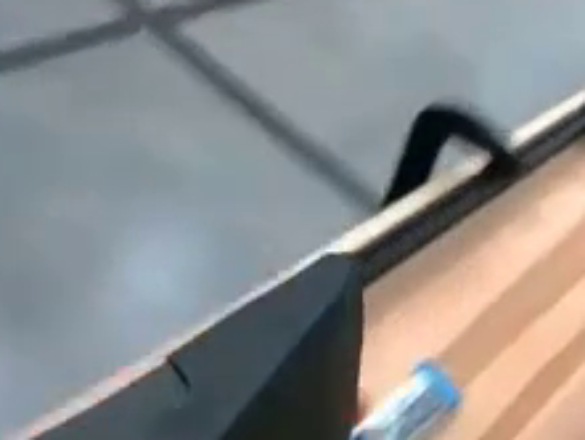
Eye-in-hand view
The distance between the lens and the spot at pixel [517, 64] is 254.9 centimetres.
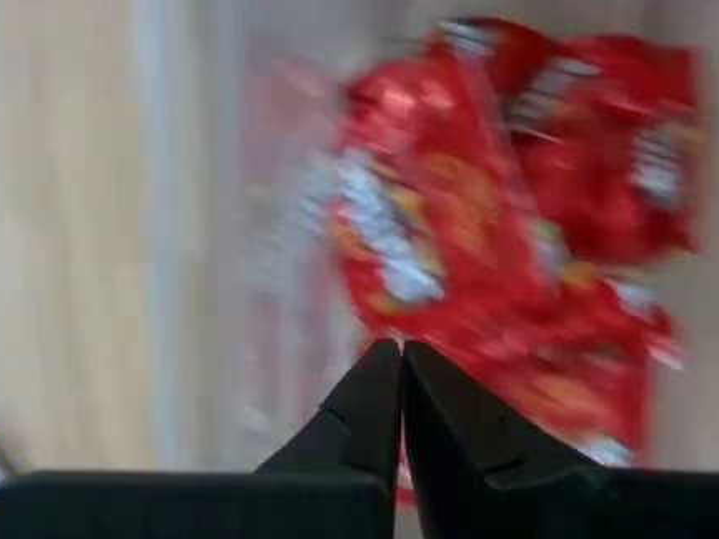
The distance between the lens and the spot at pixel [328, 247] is 23.4 centimetres.
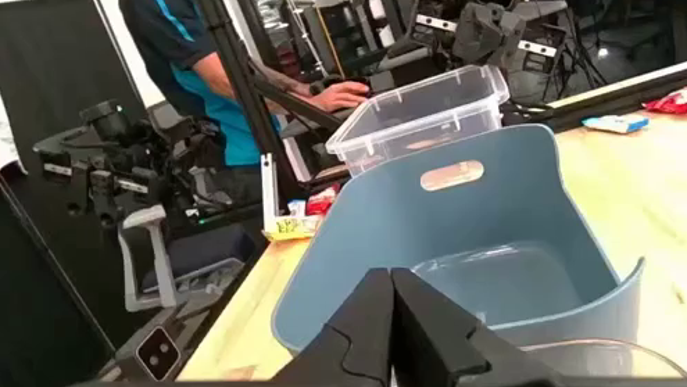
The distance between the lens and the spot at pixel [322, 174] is 90.3 centimetres.
